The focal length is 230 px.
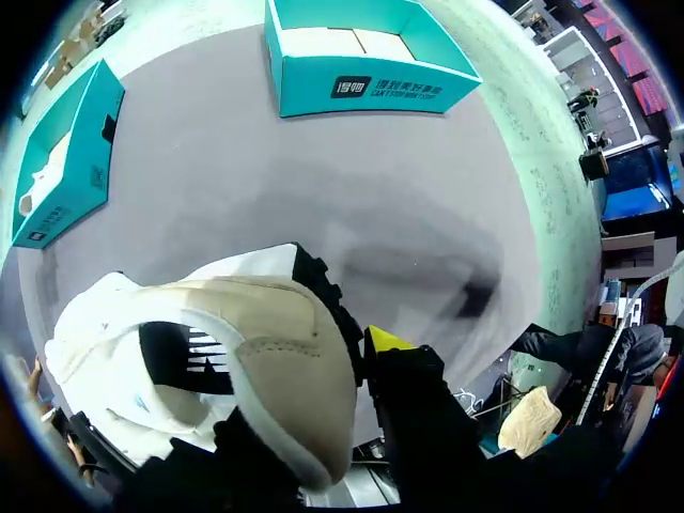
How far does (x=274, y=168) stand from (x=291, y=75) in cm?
14.6

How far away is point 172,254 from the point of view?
272mm

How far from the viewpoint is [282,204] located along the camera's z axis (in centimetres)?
32.5

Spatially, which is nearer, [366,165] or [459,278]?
[366,165]

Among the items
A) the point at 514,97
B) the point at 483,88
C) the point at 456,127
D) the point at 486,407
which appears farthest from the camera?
the point at 514,97

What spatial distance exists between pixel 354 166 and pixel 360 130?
0.075 m

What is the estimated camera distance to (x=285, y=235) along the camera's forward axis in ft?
1.059

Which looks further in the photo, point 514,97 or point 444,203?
point 514,97

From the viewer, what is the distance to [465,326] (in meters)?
0.396

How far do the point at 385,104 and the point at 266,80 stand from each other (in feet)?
0.761

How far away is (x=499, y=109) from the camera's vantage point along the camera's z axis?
1.705 m

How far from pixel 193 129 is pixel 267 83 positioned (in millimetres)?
161

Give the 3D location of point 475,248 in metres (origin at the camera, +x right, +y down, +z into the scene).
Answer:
(0.265, 0.005, 0.415)

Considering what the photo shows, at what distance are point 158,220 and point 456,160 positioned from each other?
1.890ft

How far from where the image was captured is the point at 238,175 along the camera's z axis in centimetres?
30.9

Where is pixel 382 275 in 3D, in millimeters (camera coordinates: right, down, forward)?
(56, 47, 357)

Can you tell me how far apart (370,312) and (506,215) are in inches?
16.30

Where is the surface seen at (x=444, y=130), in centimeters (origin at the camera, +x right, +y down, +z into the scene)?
(21.6, -25.4, 42.3)

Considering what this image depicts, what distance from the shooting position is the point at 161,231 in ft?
0.882

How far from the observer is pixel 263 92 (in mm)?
326

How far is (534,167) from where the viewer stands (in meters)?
1.786

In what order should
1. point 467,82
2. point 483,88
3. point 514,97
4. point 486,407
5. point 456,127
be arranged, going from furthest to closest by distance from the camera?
point 514,97
point 483,88
point 486,407
point 456,127
point 467,82

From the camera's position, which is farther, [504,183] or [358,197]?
[504,183]
